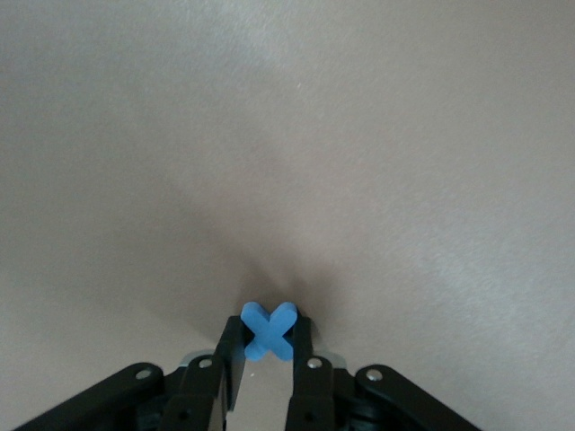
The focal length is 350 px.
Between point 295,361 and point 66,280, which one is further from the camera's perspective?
point 66,280

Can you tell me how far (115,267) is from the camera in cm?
15.4

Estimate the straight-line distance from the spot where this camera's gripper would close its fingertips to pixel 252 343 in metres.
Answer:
0.017

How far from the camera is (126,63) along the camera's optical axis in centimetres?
14.3

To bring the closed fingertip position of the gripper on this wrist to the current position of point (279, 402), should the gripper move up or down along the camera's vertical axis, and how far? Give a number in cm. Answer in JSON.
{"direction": "down", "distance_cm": 2.2}

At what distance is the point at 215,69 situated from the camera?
5.57 inches

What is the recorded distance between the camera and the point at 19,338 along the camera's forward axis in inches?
6.30

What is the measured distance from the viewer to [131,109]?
0.145 meters

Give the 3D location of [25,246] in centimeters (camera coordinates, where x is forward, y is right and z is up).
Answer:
(15.5, -11.9, -1.2)

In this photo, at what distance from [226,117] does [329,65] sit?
0.046 metres

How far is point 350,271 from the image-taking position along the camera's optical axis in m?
0.149

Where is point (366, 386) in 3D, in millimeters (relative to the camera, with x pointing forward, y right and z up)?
(106, 23, -51)

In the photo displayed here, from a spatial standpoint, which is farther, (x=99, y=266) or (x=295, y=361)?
(x=99, y=266)

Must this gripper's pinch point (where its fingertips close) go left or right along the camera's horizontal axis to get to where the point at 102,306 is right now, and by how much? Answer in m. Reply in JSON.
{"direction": "left", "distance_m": 0.075}

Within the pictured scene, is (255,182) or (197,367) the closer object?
(197,367)

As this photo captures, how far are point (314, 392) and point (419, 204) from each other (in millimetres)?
86

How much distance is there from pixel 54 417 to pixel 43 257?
0.088 metres

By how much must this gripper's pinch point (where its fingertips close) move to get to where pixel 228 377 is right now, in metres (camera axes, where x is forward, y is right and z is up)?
(-0.040, -0.012, 0.005)

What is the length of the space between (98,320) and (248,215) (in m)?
0.085

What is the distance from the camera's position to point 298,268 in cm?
15.0

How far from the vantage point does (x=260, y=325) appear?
148 millimetres

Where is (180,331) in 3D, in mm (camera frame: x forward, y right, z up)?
(156, -50, -51)

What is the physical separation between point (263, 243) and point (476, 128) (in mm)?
99

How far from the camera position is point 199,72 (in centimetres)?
14.2

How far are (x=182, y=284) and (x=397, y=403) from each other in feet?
0.324
